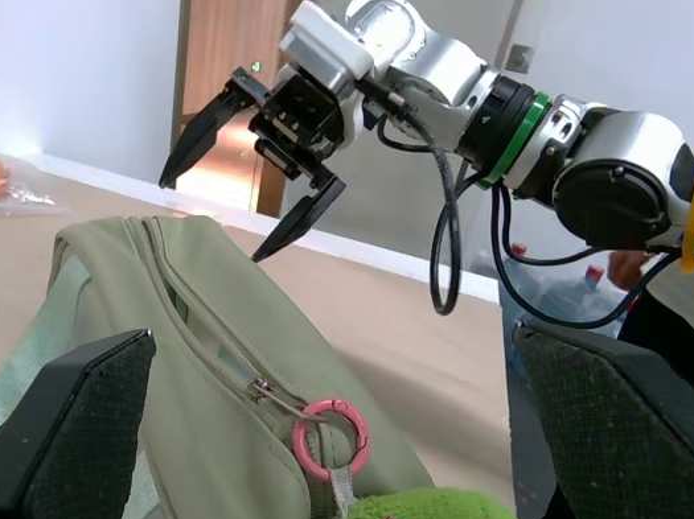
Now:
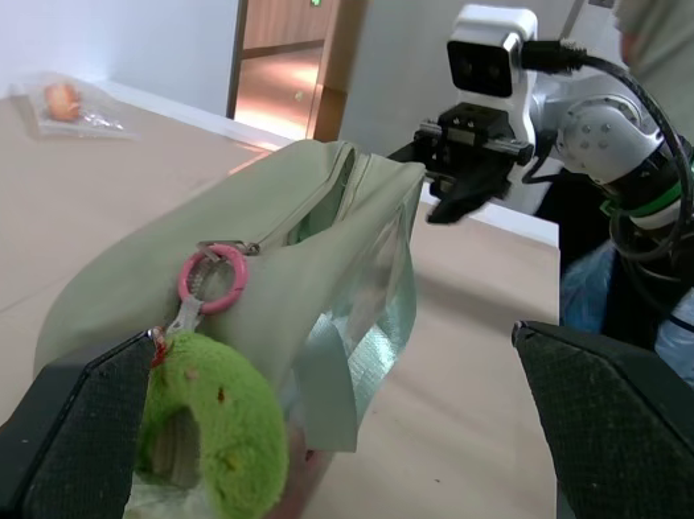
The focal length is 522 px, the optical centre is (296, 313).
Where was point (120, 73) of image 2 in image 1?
[54, 145]
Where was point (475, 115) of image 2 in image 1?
moved
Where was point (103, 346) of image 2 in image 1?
on the gripper
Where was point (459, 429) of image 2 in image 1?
out of view
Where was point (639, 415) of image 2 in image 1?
on the gripper
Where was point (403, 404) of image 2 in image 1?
hidden
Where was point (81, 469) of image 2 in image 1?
on the gripper
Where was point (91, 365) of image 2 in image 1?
on the gripper
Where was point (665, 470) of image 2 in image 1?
on the gripper
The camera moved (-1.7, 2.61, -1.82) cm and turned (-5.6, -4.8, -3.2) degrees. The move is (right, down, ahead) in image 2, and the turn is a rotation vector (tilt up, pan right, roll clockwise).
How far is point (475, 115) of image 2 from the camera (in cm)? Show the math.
In image 1: it moved, so can't triangulate
Estimated depth ≈ 32.9 cm
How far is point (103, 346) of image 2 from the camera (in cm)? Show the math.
In image 1: it moves with the camera, so can't triangulate
Estimated depth ≈ 8.6 cm
